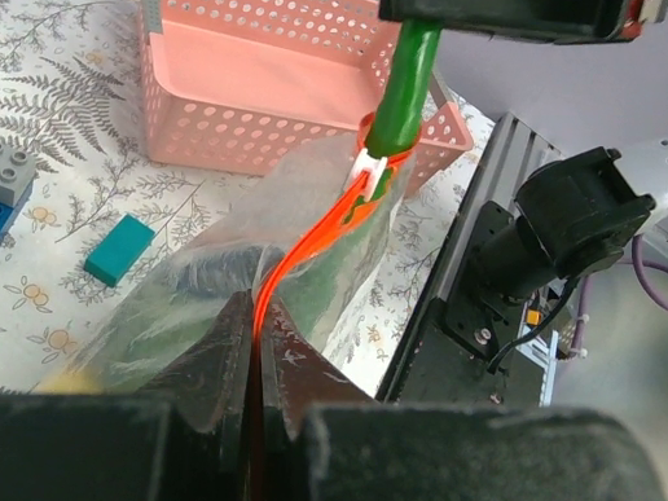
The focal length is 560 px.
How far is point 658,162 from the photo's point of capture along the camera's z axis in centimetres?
45.3

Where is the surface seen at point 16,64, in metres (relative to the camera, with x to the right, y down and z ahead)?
(-0.259, -0.152, 0.419)

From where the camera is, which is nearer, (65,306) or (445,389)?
(65,306)

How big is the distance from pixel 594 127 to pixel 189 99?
0.59 metres

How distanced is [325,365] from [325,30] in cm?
56.9

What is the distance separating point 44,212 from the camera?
0.36 metres

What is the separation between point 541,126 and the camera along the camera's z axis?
0.79 m

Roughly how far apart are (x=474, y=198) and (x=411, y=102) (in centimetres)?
42.3

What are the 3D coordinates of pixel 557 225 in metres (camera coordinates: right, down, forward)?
(0.171, -0.020, 0.454)

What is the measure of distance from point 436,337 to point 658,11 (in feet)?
1.02

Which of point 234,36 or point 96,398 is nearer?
point 96,398

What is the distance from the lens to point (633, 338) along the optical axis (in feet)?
2.06

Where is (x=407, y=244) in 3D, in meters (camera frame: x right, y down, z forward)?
(0.066, -0.006, 0.535)

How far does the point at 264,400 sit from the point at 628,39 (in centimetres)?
21.6

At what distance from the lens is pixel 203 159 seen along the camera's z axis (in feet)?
1.46

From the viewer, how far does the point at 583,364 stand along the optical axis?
0.56m

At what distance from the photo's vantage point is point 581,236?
44.2cm

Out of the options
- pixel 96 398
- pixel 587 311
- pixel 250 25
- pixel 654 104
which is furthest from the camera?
pixel 654 104

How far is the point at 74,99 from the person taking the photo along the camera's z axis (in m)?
0.43

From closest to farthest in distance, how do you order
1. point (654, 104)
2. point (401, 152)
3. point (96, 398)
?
point (96, 398) < point (401, 152) < point (654, 104)

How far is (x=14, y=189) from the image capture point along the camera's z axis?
321 mm

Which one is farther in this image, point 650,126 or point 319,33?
point 650,126

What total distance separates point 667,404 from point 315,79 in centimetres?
48.4
